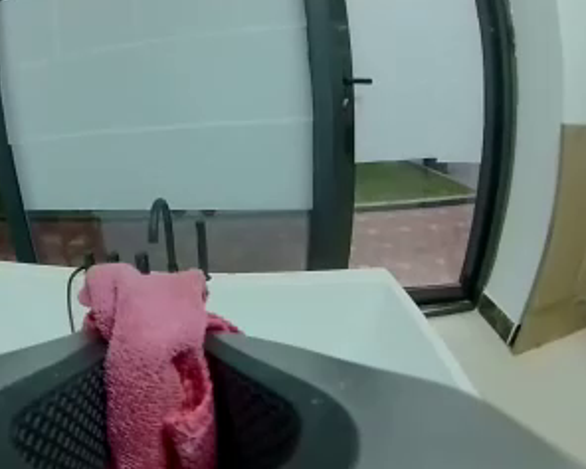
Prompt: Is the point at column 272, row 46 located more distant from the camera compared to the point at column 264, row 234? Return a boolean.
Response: False

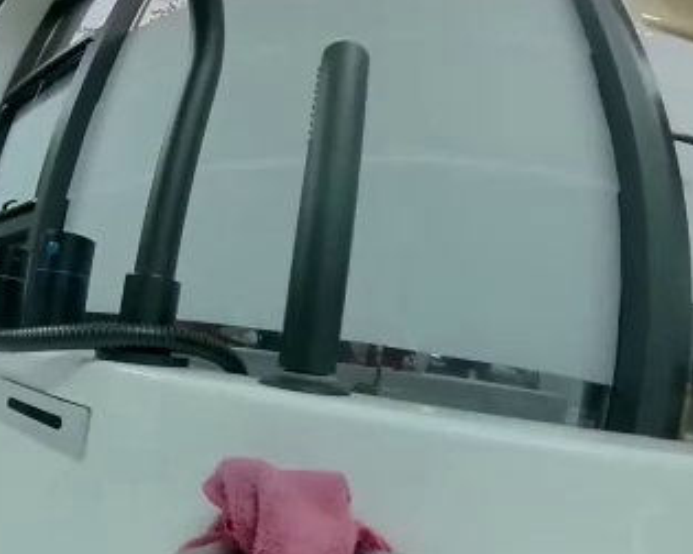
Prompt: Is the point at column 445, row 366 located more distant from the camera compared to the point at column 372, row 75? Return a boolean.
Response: False

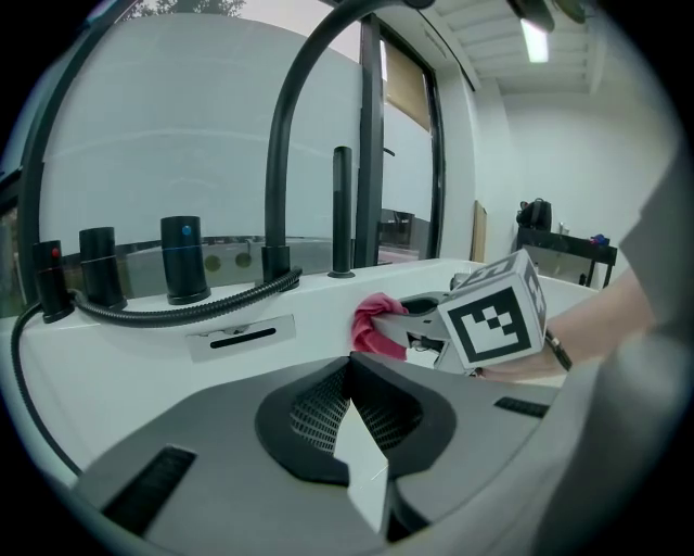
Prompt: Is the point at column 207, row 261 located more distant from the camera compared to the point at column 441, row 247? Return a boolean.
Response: False

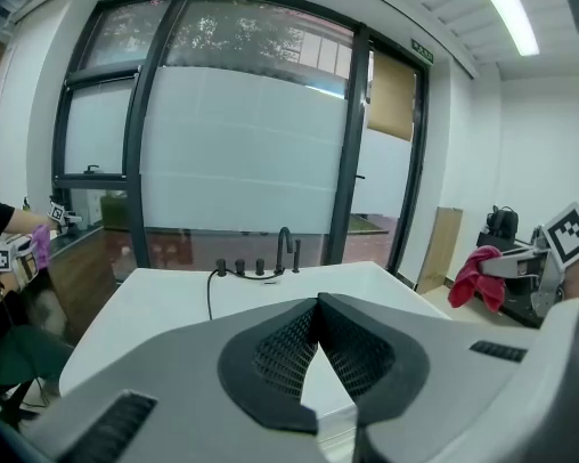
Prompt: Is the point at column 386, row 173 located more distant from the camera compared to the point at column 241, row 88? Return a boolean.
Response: True

